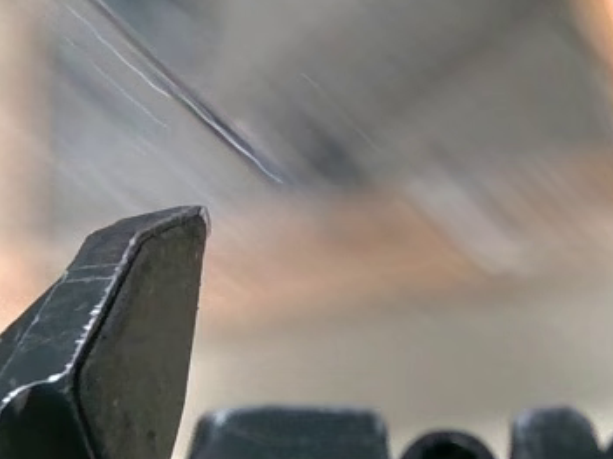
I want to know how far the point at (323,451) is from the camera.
From the viewpoint of this photo, the point at (323,451) is 51 mm away.

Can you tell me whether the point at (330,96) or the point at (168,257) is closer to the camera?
Comparing the point at (330,96) and the point at (168,257), the smaller distance from the camera belongs to the point at (168,257).

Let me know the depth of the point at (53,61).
The distance between the lens and the point at (53,61) is 245 mm.

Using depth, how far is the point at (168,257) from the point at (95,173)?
The vector from the point at (168,257) to the point at (95,173) has a length of 152 mm.

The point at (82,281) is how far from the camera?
The photo places the point at (82,281) at a depth of 71 mm.

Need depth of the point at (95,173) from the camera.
Along the camera's viewing axis, the point at (95,173) is 227 mm out.

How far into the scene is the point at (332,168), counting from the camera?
The distance between the lens and the point at (332,168) is 231 mm.

